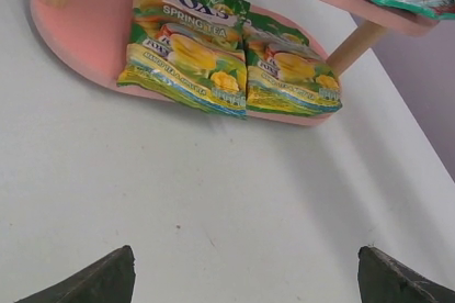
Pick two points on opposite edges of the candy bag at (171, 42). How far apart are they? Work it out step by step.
Physical span ≈ 12.1 cm
Endpoints: (130, 35), (243, 56)
Span in the image = √((243 - 130)² + (56 - 35)²) = 115 px
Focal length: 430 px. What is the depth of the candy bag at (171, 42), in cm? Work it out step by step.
Depth = focal length × physical span / span in the image = 430 × 12.1 / 115 = 45.2 cm
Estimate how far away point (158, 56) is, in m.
0.401
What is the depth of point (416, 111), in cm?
80.4
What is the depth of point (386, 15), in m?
0.386
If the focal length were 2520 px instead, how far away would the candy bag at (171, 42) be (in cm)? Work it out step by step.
Depth = focal length × physical span / span in the image = 2520 × 12.1 / 115 = 265.1 cm
